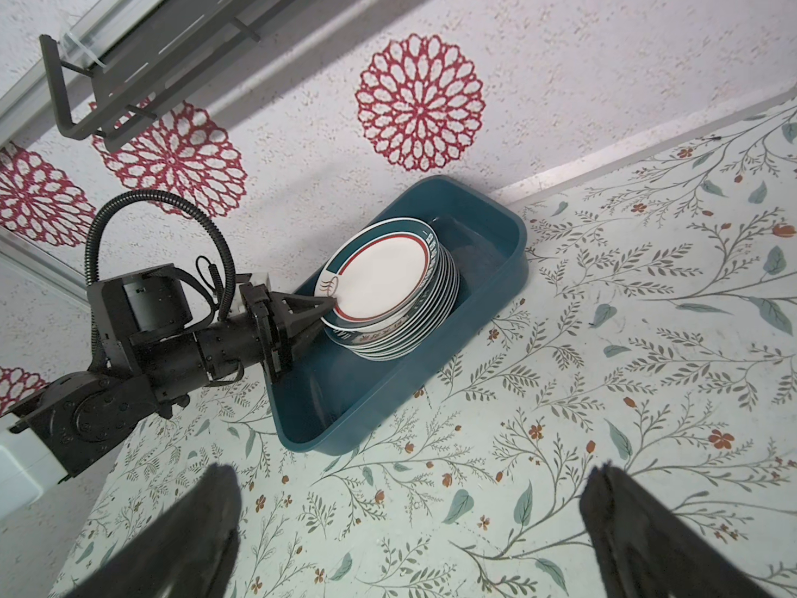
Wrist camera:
- Is the dark teal plastic bin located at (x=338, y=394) within a radius of 27 cm around the gripper fingertips?
= no
- How far forward along the gripper's axis does the top plate located at (x=378, y=271) sit relative to the gripper's fingertips? (in cm) Just the number.
= 39.9
